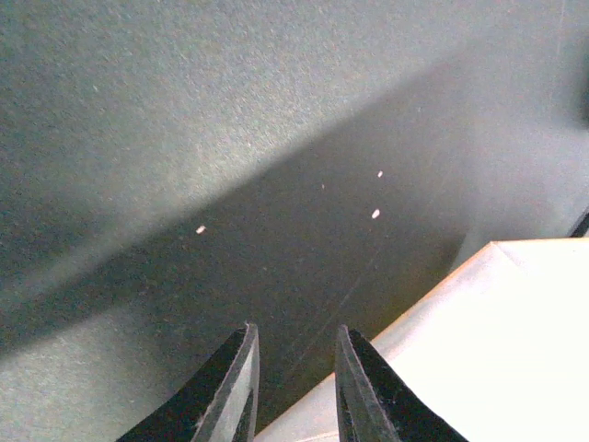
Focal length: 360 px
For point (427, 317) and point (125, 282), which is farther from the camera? point (427, 317)
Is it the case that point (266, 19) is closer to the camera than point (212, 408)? nope
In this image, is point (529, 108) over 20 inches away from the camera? nope
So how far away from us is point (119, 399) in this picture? around 4.1 inches
